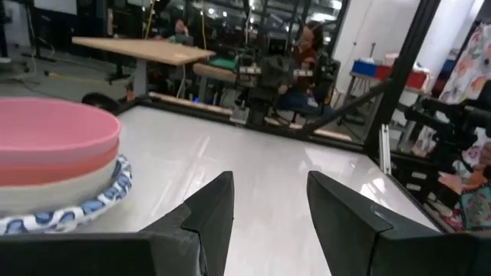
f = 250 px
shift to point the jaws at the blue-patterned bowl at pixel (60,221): 19.1 cm left, 9.8 cm down
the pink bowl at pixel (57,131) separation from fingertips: 34.0 cm
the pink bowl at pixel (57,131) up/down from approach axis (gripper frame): 4.3 cm down
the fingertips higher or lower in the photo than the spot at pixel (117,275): higher
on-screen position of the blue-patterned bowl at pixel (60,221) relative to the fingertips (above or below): below
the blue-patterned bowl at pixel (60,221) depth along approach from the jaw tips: 9.8 cm
